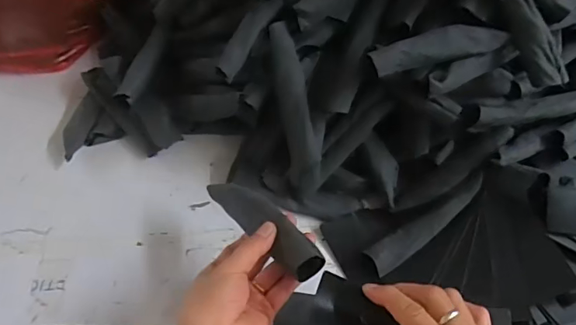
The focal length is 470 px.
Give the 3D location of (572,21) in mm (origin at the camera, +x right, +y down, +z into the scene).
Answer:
(276, -137, 454)

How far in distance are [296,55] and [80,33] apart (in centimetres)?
35.8

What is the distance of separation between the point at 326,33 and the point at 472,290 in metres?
0.301

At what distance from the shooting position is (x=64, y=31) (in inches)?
25.51

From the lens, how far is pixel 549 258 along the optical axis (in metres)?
0.453

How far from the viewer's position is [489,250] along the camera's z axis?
1.560 ft

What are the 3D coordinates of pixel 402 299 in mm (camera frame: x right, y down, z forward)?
(82, 98, 336)

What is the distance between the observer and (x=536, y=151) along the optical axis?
18.80 inches

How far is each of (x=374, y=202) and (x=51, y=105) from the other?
1.441ft

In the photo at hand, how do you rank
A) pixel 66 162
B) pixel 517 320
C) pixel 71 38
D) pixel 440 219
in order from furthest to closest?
pixel 71 38 > pixel 66 162 > pixel 440 219 > pixel 517 320

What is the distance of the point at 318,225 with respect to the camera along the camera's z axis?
52.8 cm

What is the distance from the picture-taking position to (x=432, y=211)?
0.497 metres

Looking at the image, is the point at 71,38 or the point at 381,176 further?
the point at 71,38

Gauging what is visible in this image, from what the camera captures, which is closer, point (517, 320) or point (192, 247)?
point (517, 320)

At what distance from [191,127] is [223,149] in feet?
0.171

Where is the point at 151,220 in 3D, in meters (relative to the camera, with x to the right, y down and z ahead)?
(-0.157, 0.067, 0.541)

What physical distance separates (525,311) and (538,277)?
3.5 cm

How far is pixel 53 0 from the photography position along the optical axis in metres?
0.625

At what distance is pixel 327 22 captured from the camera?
19.35 inches

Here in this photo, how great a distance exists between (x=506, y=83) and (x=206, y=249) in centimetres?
36.6

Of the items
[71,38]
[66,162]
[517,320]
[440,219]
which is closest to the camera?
[517,320]

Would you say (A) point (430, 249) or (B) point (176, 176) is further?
(B) point (176, 176)

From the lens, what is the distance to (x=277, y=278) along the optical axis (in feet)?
1.353
